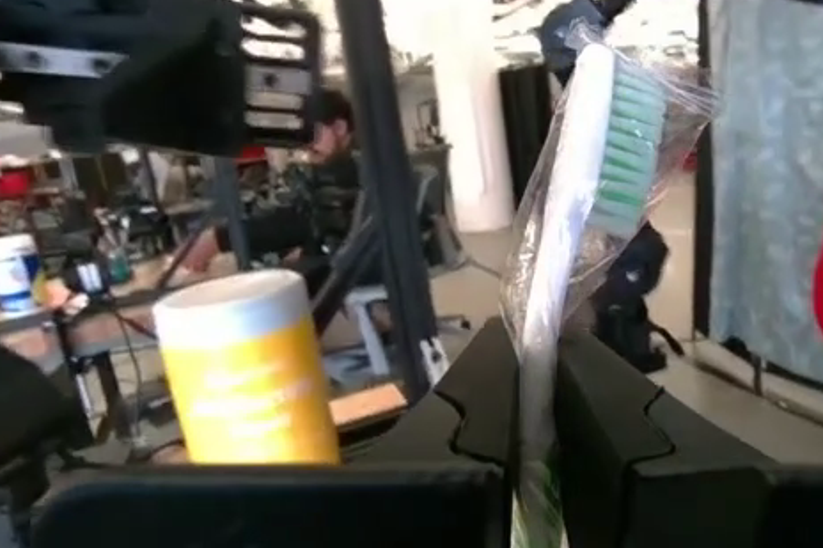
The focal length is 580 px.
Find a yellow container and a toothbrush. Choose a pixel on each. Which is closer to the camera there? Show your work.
Yellow container: pixel (240, 346), depth ≈ 39.0 cm
Toothbrush: pixel (605, 164), depth ≈ 9.7 cm
Depths: 9.7 < 39.0
Answer: toothbrush
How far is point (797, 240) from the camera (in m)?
2.10
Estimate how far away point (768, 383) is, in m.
2.15
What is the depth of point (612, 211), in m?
0.10
